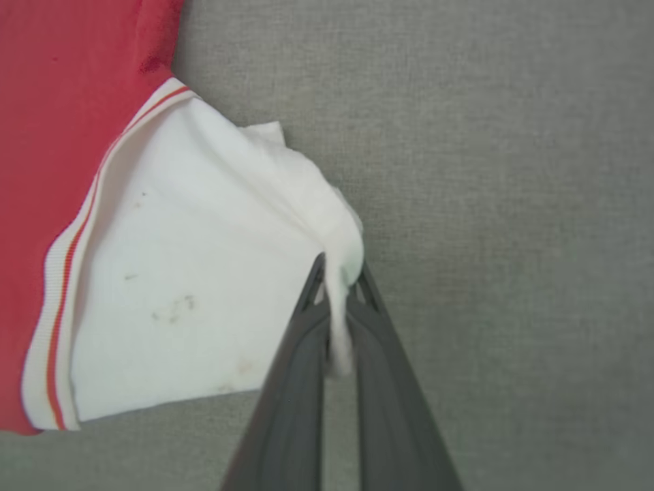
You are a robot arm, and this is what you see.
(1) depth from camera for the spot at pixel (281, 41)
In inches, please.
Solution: 7.2 in.
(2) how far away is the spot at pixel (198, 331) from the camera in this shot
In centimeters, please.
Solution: 16.7 cm.
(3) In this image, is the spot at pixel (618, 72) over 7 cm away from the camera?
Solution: Yes.
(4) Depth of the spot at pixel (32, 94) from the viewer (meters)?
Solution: 0.202 m.
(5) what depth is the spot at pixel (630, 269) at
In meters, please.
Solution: 0.146 m.
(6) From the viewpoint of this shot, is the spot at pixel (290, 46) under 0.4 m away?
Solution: Yes.
